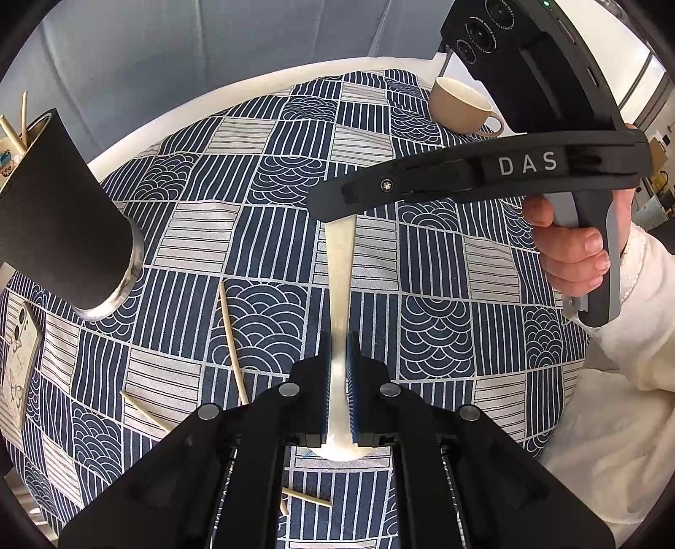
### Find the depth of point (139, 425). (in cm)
13.8cm.

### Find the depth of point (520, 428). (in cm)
17.4cm.

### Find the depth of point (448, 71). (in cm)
53.6cm.

